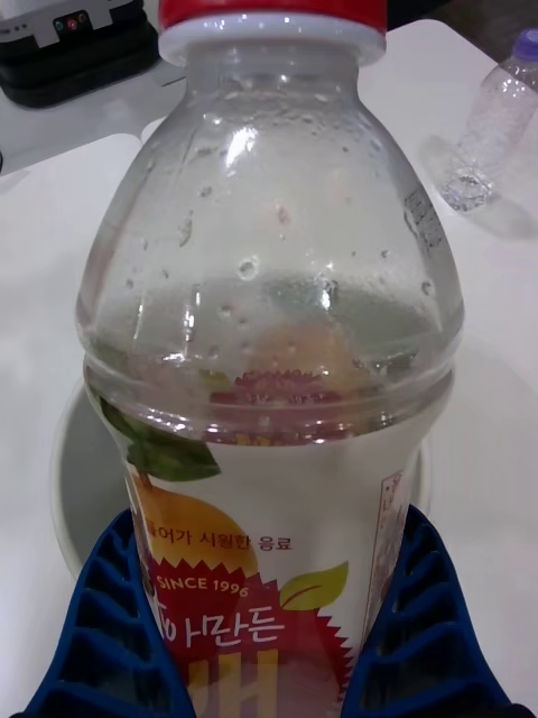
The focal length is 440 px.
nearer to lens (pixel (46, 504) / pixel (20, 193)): pixel (46, 504)
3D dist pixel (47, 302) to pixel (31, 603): 344 millimetres
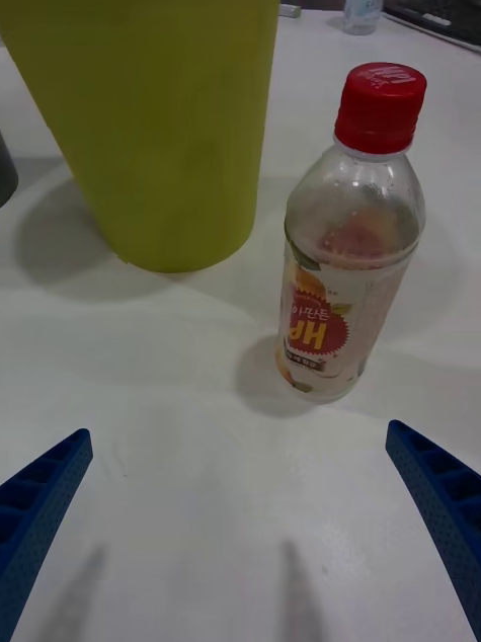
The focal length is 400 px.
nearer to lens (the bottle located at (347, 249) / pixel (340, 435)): the bottle located at (347, 249)
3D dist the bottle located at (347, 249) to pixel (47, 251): 332 millimetres
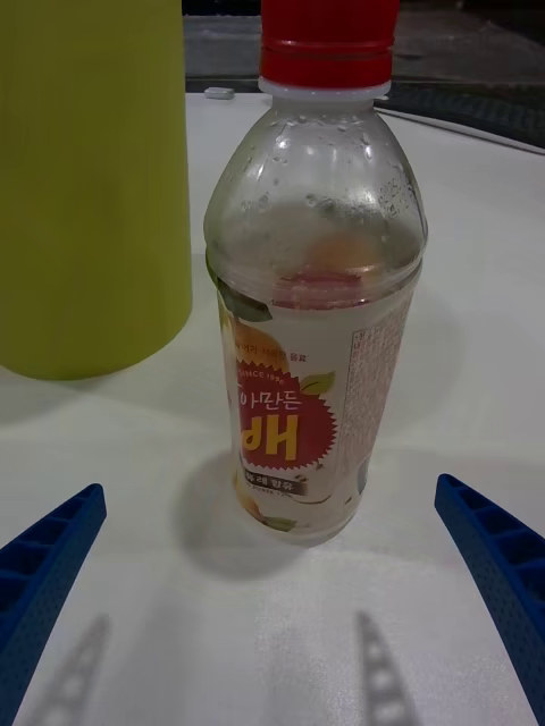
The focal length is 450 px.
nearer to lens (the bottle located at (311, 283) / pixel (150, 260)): the bottle located at (311, 283)
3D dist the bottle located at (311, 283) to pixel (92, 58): 154 millimetres
